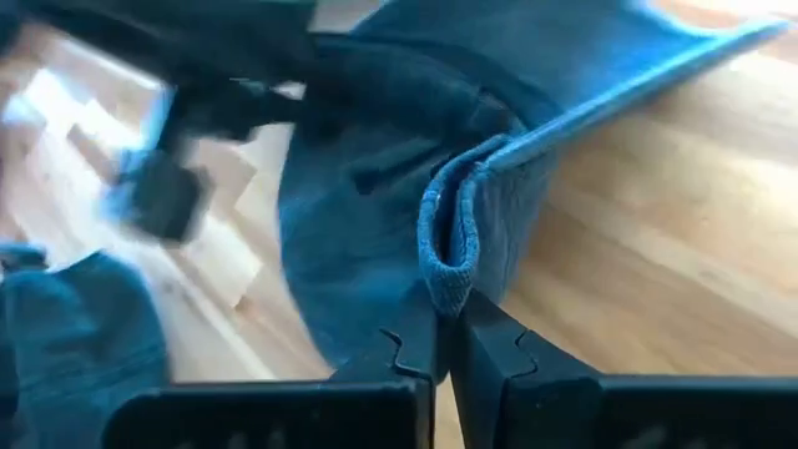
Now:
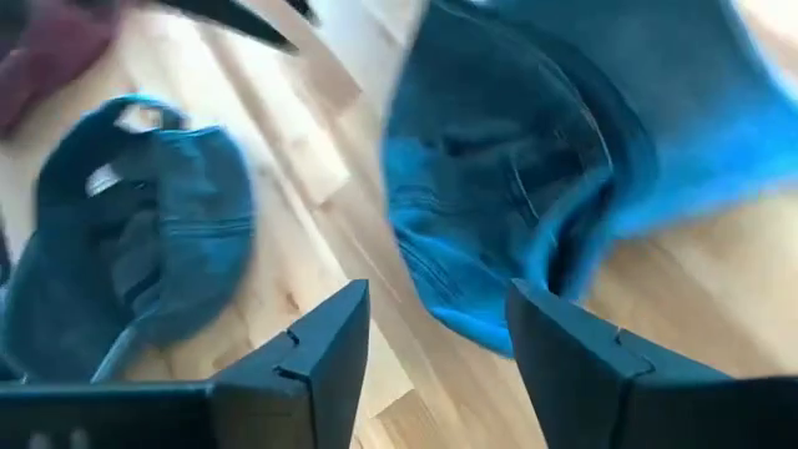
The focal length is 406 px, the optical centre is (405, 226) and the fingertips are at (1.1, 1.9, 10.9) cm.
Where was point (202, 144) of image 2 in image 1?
[72, 275]
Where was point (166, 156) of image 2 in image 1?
[18, 304]
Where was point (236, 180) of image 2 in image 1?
[129, 304]
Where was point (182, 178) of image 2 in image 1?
[47, 325]
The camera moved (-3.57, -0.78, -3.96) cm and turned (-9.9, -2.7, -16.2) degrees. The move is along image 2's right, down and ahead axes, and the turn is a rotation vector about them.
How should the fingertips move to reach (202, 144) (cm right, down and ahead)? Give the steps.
Match in image 1: (72, 275)
Lens distortion: small
Without the rotation = (72, 275) rotated by (9.9, 2.7, 16.2) degrees = (108, 115)
Parallax in x = 108 − 202 = -94 px
Pixels from centre = 108 − 405 = -297 px
Depth = (focal length × move right − pixels from centre × move ahead) ÷ parallax = (406 × (-3.57) − (-297) × (-3.96)) ÷ (-94) = (-1449.42 − 1176.12) ÷ (-94) = -2625.54 ÷ (-94) = 27.9 cm
Right of the camera = (x − centre x) × depth ÷ focal length = (202 − 405) × 27.9 ÷ 406 = -13.9 cm
Down from the camera = (y − centre y) × depth ÷ focal length = (144 − 226) × 27.9 ÷ 406 = -5.6 cm
From the fingertips = (right, down, depth) − fingertips = (-13.9, -5.6, 27.9) − (1.1, 1.9, 10.9) = (-15.0, -7.5, 17.0) cm
Would closing now pinch that exact spot? no
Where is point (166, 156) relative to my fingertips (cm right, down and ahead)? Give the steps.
Match in image 1: (18, 304)
Lens distortion: small
Without the rotation = (18, 304) rotated by (9.9, 2.7, 16.2) degrees = (55, 128)
Parallax in x = 55 − 166 = -111 px
Pixels from centre = 55 − 405 = -350 px
Depth = (focal length × move right − pixels from centre × move ahead) ÷ parallax = (406 × (-3.57) − (-350) × (-3.96)) ÷ (-111) = (-1449.42 − 1386) ÷ (-111) = -2835.42 ÷ (-111) = 25.5 cm
Right of the camera = (x − centre x) × depth ÷ focal length = (166 − 405) × 25.5 ÷ 406 = -15.0 cm
Down from the camera = (y − centre y) × depth ÷ focal length = (156 − 226) × 25.5 ÷ 406 = -4.4 cm
From the fingertips = (right, down, depth) − fingertips = (-15.0, -4.4, 25.5) − (1.1, 1.9, 10.9) = (-16.1, -6.3, 14.6) cm
Would closing now pinch that exact spot? no
